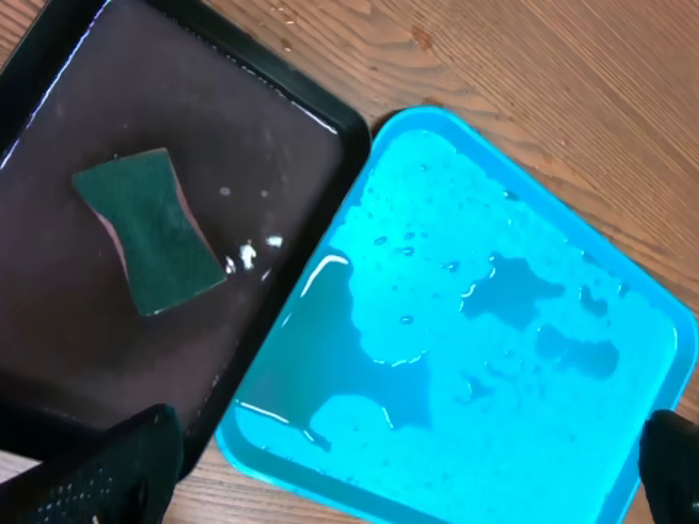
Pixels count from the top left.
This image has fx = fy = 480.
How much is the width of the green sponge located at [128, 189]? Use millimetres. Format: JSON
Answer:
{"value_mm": 45}
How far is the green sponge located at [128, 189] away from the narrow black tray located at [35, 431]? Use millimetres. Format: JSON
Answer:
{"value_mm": 153}
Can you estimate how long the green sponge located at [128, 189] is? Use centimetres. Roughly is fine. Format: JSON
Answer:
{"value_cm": 9}
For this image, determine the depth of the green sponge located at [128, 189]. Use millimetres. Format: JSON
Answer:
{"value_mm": 270}
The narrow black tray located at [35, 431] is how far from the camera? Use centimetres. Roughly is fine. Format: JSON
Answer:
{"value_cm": 28}
